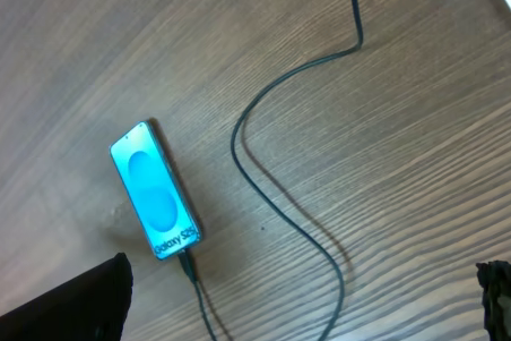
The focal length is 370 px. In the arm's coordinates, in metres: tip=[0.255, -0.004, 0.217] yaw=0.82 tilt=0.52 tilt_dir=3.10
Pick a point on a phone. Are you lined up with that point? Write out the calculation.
Phone: at (159, 202)
Spot straight below the gripper: (404, 173)
Gap right in the image ≈ -0.256 m
Gap up in the image ≈ -0.043 m
Image right, in the arm's axes = (cos(yaw), sin(yaw)) = (cos(0.82), sin(0.82)) = (0.682, 0.731)
Image up, in the arm's axes = (-sin(yaw), cos(yaw)) = (-0.731, 0.682)
Move = gap right × image right + gap up × image up = -0.256 × (0.682, 0.731) + (-0.043) × (-0.731, 0.682) = (-0.143, -0.216) m
New position = tip + move = (0.255, -0.004) + (-0.143, -0.216) = (0.112, -0.220) m
Distance to move = √((-0.143)² + (-0.216)²) = 0.259 m
Lined up (within 0.02 m)? 0.259 ≥ 0.02, so no
